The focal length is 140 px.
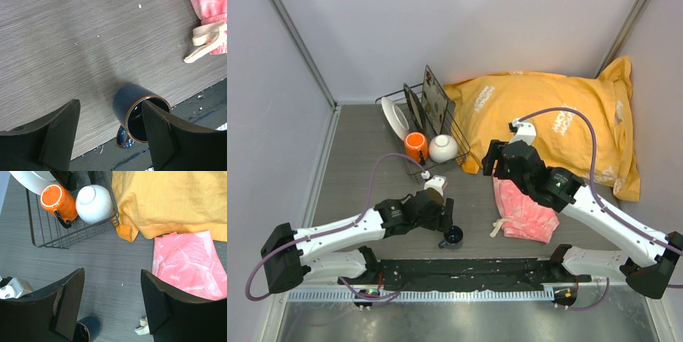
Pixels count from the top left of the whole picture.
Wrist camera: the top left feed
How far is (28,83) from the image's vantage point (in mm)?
198

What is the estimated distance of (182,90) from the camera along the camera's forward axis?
10.68 inches

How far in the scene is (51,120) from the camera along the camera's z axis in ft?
0.292

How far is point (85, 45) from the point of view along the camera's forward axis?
0.206m

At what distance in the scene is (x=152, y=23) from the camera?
0.739 ft

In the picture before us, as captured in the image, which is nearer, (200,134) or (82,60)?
(200,134)

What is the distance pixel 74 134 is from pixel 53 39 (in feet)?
0.444

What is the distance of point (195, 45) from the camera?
0.757 feet

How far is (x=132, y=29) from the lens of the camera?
0.718 ft

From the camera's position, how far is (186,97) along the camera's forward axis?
10.94 inches

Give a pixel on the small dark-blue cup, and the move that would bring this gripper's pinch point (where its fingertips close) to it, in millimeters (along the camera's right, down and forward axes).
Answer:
(124, 101), offset (17, 2, 36)

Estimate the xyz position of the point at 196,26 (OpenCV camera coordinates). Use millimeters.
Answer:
(149, -106, 247)

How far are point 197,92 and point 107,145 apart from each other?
0.680ft

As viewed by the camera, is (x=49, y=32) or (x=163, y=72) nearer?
(x=49, y=32)

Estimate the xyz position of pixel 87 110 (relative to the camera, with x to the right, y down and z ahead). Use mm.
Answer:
(-44, 39, 230)

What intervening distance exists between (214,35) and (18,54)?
28.6 centimetres

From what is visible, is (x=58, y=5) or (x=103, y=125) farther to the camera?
(x=103, y=125)

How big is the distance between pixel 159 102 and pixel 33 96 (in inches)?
7.05
